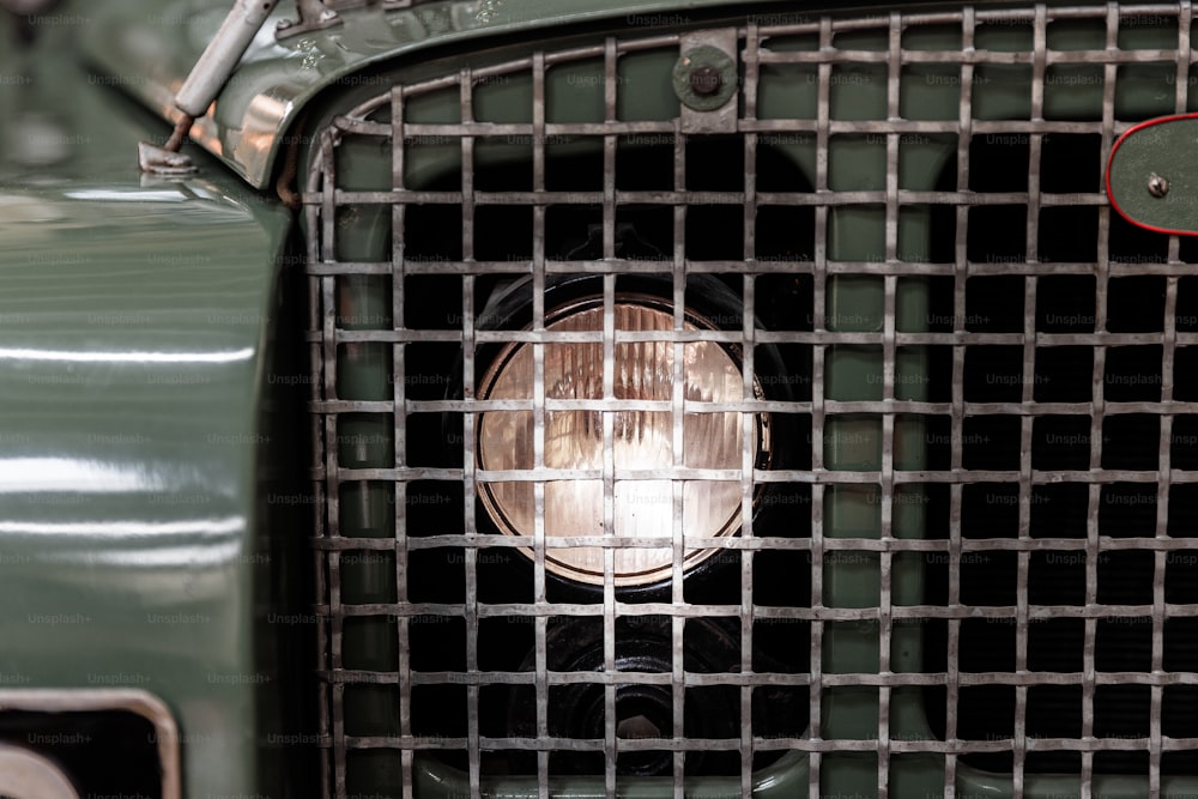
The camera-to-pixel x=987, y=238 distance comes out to 925 mm.
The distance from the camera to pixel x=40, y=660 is 750 mm.
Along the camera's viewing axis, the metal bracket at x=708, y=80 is 805 mm out.
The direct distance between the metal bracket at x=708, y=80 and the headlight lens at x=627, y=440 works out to 167 mm.
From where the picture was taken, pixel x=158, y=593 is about 752 mm away.
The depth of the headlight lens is 847 mm.
